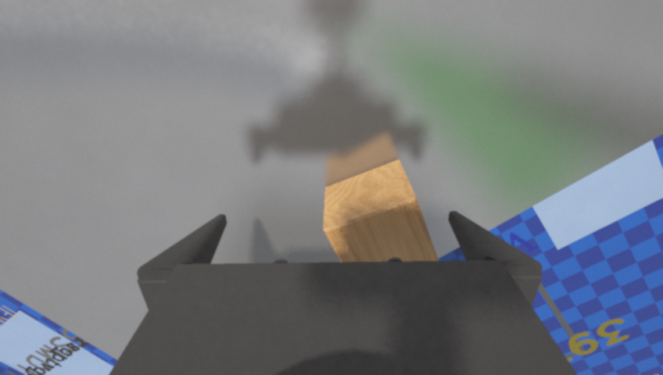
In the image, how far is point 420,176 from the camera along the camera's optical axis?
0.579ft

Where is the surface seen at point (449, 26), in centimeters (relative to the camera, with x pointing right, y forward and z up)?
(5.1, 14.4, 6.9)

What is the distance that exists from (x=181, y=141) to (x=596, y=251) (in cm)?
24.3

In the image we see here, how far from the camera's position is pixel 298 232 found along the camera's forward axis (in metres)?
0.193

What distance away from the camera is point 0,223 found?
0.192 m

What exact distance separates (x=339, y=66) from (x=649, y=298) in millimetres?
247

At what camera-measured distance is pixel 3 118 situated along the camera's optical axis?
0.164m

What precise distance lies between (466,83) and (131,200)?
0.601ft

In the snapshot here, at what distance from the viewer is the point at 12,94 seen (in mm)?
158

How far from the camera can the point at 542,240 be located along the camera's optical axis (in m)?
0.196

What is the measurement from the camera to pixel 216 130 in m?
0.166

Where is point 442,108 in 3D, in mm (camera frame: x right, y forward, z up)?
(53, 160, 37)

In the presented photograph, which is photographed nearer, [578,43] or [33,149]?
[578,43]

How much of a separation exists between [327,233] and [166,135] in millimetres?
95

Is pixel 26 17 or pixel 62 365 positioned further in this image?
pixel 62 365

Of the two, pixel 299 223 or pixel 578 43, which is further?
pixel 299 223

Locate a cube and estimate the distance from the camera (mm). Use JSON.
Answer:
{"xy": [377, 218], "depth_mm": 140}

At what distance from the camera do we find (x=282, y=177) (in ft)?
0.582
